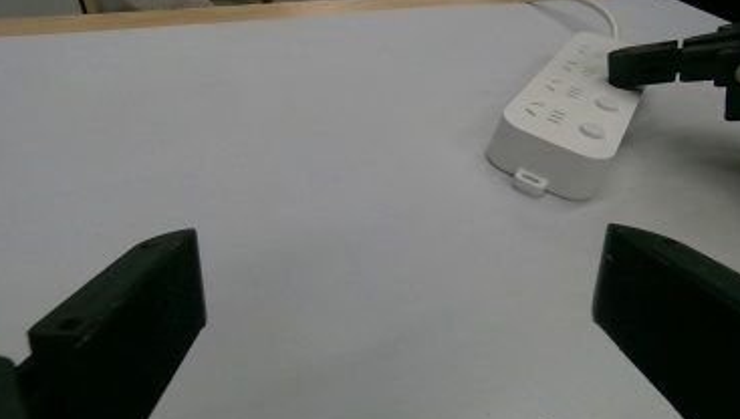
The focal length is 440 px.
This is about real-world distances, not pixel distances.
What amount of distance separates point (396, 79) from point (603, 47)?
17.0 centimetres

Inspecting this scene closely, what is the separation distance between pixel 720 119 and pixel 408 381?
0.353m

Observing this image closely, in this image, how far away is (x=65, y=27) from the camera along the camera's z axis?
441 mm

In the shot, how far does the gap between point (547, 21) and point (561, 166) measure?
1.002 ft

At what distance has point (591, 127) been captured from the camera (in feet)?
0.849

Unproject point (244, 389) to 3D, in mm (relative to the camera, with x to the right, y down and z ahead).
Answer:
(-46, 66, 157)

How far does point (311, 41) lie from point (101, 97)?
17.3cm

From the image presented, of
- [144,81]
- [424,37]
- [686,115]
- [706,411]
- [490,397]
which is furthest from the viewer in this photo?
[424,37]

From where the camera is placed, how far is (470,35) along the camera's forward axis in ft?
1.407

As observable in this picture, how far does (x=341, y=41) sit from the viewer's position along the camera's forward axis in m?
0.383

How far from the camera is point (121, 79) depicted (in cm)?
29.8

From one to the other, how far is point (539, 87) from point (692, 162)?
122 millimetres

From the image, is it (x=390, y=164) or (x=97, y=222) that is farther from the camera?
(x=390, y=164)

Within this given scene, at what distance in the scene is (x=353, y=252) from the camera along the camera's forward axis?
211 mm

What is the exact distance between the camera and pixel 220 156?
0.250 meters

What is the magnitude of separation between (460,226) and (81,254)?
0.183m

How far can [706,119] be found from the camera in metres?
0.355

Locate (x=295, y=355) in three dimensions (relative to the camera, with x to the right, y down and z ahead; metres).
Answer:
(-0.029, 0.057, 0.169)

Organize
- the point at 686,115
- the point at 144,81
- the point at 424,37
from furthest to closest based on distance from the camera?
the point at 424,37 > the point at 686,115 > the point at 144,81

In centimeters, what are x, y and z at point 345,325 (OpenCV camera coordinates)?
(-1.0, 4.9, 18.2)

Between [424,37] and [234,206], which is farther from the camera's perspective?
[424,37]

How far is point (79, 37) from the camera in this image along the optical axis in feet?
1.105

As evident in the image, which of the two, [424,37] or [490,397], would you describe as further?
[424,37]
